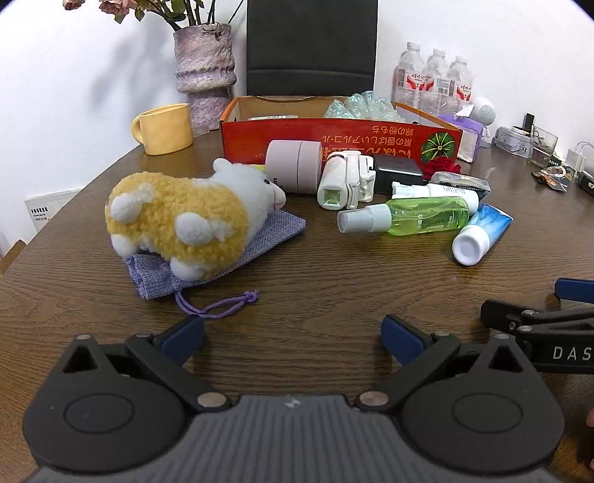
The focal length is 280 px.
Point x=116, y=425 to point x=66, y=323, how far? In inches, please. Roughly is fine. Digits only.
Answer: 6
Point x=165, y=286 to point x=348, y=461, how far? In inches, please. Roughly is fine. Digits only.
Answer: 6
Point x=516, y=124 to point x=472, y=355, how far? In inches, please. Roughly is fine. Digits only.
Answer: 35
